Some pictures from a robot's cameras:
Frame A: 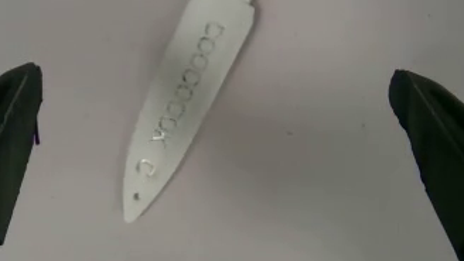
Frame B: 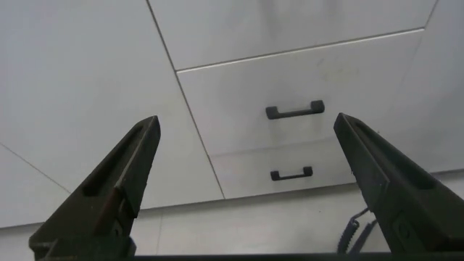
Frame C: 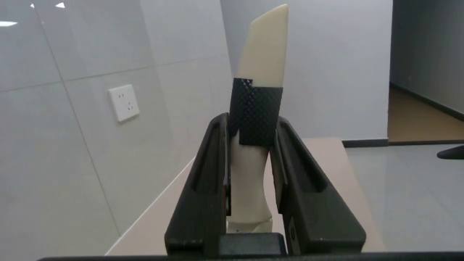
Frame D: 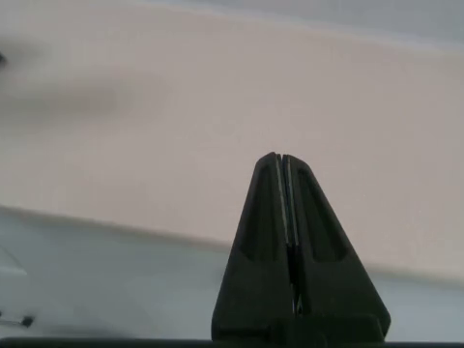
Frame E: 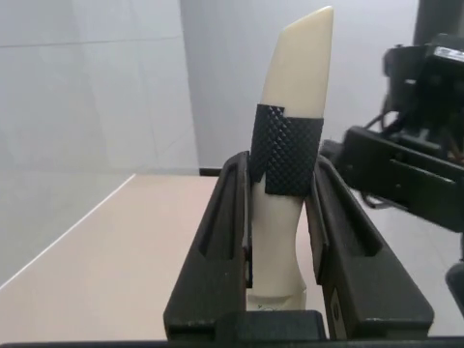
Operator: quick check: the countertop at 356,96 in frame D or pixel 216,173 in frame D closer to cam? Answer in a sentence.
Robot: Between pixel 216,173 in frame D and the countertop at 356,96 in frame D, the nearer to the camera turns out to be pixel 216,173 in frame D.
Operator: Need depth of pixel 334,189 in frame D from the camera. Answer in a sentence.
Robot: Pixel 334,189 in frame D lies at roughly 0.367 meters from the camera.
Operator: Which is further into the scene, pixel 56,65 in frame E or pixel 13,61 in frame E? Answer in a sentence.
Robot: Of pixel 56,65 in frame E and pixel 13,61 in frame E, the one with the larger depth is pixel 56,65 in frame E.
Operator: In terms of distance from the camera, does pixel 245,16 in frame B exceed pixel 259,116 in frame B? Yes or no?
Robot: no
